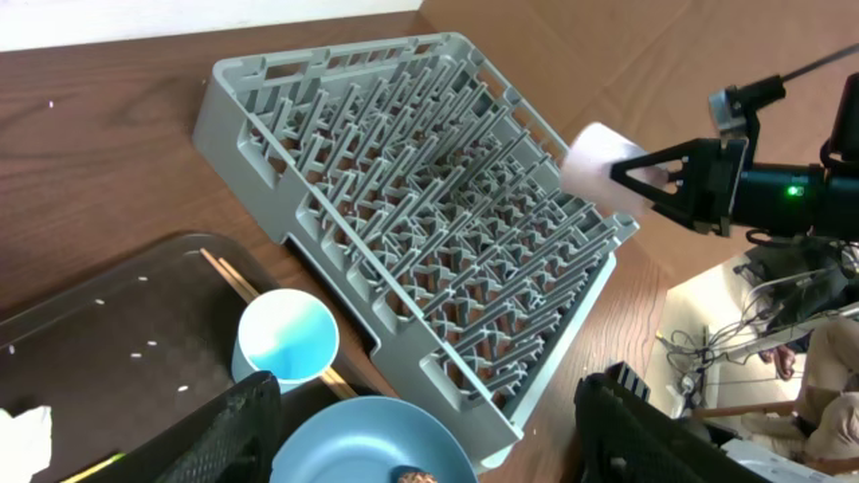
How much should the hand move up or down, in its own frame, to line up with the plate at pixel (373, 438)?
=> down: 26.6 centimetres
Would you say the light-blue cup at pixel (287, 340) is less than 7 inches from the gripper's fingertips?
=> no
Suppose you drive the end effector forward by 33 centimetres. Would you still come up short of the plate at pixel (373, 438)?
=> no
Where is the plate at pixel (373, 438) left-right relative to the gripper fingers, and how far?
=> left: 5.4 centimetres
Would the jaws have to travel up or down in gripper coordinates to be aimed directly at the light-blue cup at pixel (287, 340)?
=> down
